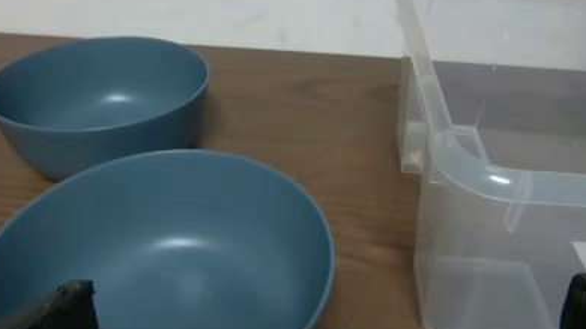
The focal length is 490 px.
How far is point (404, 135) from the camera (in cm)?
39.8
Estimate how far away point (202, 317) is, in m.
0.280
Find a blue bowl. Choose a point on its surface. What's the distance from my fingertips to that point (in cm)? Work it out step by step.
Where the fingertips would meet: pixel (315, 303), depth ≈ 9.5 cm
Blue bowl: pixel (95, 101), depth ≈ 46.1 cm
Forward = object depth - fingertip depth = 46.1 - 9.5 = 36.6 cm
Right of the fingertips ≈ -21.3 cm
Down from the fingertips ≈ -6.1 cm
Straight-line distance = √(forward² + right² + down²) = √(36.6² + (-21.3)² + (-6.1)²) = 42.8 cm
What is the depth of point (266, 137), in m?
0.447
